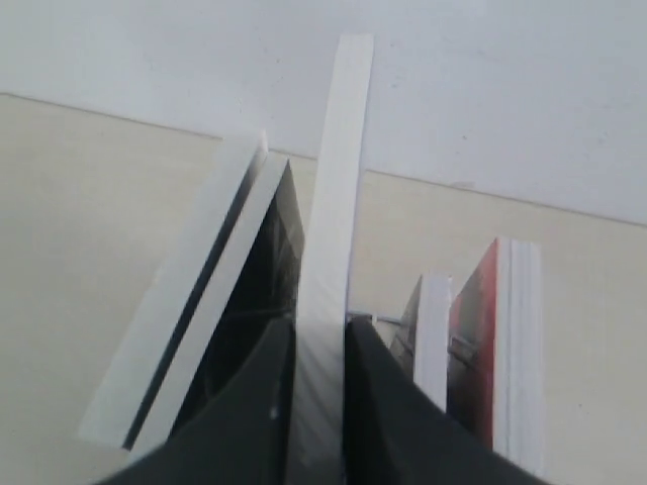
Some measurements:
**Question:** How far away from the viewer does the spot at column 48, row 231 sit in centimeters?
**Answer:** About 46.5 cm.

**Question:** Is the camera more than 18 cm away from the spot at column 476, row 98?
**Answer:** Yes.

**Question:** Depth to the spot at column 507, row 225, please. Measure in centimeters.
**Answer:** About 45.4 cm.

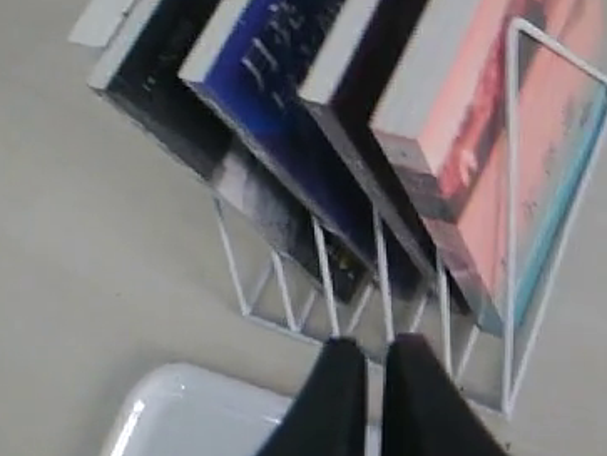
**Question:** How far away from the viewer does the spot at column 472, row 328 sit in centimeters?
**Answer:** About 42.4 cm.

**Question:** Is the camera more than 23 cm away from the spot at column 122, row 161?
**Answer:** Yes.

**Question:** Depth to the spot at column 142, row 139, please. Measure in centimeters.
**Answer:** About 57.6 cm.

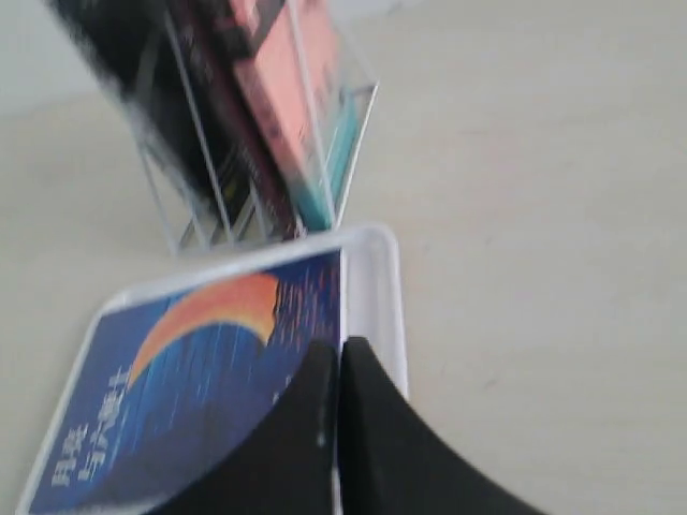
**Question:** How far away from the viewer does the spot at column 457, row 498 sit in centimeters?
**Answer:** About 6.2 cm.

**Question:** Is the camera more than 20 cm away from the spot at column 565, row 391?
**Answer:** Yes.

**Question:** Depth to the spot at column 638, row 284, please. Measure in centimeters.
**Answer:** About 29.5 cm.

